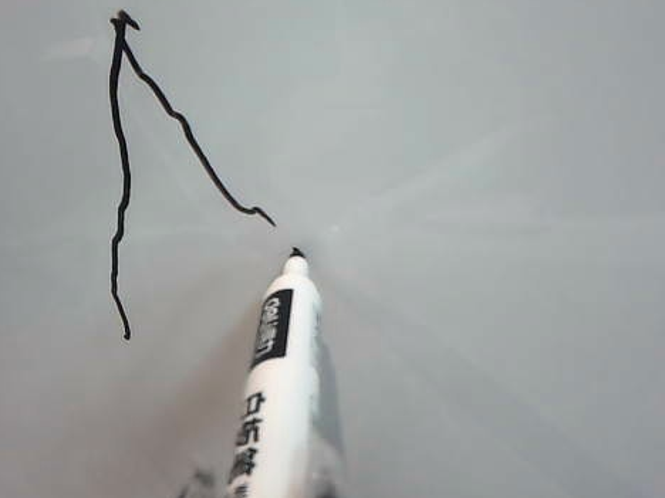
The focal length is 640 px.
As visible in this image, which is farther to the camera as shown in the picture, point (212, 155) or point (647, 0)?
point (212, 155)

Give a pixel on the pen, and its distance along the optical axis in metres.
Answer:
(273, 439), 0.101 metres

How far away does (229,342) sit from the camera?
21.4 centimetres

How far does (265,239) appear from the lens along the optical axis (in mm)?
189

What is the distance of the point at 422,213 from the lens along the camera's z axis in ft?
0.540

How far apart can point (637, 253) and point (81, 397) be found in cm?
21.5

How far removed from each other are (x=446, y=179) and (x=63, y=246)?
14.2 cm

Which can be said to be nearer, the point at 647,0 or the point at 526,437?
the point at 647,0

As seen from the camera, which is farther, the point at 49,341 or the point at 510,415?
the point at 49,341

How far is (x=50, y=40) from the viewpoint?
0.615 feet

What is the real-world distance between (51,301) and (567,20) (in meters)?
0.201

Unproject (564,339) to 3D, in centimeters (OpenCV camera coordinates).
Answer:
(5.8, 2.3, 16.4)

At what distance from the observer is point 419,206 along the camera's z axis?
0.164 meters

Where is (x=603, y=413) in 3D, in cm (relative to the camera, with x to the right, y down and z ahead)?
(6.9, 4.2, 16.9)

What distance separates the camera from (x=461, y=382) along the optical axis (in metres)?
0.183

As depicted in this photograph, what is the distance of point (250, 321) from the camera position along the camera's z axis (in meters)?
0.206

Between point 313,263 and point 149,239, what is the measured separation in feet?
0.192

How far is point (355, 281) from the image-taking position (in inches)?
7.18
